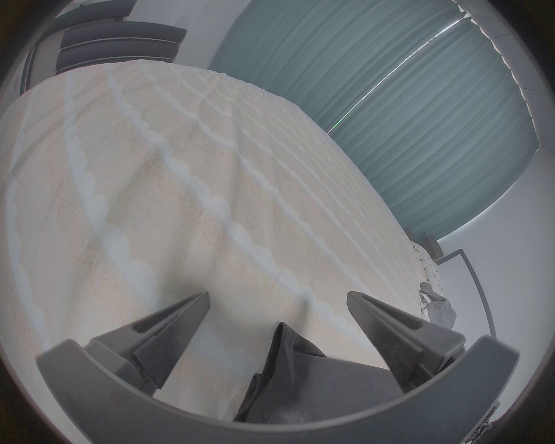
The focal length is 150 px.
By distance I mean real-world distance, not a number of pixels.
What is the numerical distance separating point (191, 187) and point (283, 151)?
207 mm

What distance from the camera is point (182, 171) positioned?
119 mm

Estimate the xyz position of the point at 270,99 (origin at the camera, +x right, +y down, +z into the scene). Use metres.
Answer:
(-0.026, -0.518, 0.530)

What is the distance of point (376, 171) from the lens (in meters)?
1.15

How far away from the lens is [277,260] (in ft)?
0.45

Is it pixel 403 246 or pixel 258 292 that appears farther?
pixel 403 246

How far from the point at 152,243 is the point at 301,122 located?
69.3 centimetres

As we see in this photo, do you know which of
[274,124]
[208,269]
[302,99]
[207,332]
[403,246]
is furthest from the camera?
[302,99]

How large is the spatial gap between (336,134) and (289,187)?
128.9 centimetres

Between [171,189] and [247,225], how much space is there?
7.2 centimetres

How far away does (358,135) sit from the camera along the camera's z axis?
107.3 cm

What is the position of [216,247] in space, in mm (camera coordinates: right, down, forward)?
(-45, 19, 106)

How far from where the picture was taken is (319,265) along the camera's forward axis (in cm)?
16.7

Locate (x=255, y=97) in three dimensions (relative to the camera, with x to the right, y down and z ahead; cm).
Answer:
(-7.2, -42.2, 41.7)

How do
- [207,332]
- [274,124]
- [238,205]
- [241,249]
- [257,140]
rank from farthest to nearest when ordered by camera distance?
[274,124], [257,140], [238,205], [241,249], [207,332]

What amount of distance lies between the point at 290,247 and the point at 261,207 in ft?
0.17

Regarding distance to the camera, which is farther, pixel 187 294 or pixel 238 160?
pixel 238 160

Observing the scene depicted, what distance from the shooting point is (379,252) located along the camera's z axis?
32.8 centimetres

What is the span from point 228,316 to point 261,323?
0.03 meters

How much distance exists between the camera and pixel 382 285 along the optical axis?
0.831 feet

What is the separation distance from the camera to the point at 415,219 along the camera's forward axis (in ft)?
3.76

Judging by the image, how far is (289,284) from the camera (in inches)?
5.13

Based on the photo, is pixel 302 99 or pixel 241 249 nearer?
pixel 241 249
